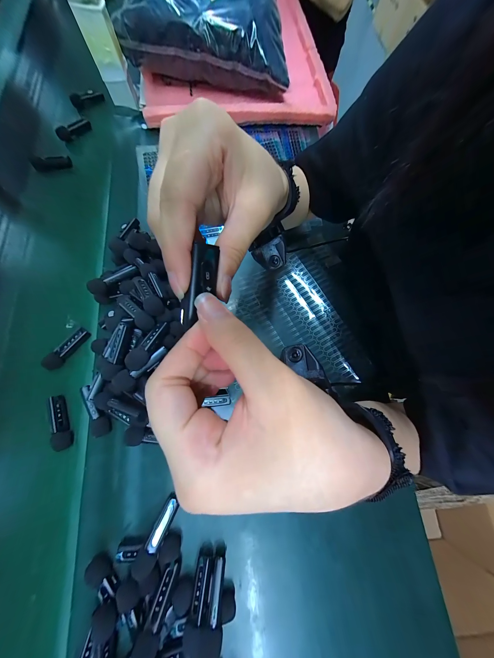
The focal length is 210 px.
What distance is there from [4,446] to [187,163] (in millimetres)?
474

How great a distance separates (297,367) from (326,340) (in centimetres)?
19.1

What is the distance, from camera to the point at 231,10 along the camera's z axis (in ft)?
1.11

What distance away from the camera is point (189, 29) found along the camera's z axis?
345 mm

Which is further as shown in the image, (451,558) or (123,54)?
(451,558)

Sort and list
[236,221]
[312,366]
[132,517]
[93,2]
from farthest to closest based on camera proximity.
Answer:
[93,2]
[132,517]
[312,366]
[236,221]

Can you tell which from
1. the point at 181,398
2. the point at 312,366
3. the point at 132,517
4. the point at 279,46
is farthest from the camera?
the point at 279,46

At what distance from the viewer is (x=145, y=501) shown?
0.24m

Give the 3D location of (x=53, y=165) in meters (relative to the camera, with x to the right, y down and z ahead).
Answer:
(-0.358, -0.303, 0.386)

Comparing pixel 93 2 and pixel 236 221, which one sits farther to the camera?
pixel 93 2

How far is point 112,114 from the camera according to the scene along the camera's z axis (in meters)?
0.41

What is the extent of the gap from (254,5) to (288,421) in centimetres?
62.1

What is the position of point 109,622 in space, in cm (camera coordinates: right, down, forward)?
(-13.1, 28.0, 19.9)

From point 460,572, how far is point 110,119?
133.5 centimetres

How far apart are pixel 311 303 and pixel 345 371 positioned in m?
0.11

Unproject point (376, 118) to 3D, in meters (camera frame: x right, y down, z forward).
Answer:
(0.125, -0.203, 0.201)

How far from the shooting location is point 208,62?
0.38m

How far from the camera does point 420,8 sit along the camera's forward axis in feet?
4.08

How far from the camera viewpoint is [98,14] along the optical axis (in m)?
0.31

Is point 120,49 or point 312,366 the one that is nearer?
point 312,366

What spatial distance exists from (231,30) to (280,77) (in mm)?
102

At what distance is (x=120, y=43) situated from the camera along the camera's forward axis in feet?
1.20

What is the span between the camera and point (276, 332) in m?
0.31
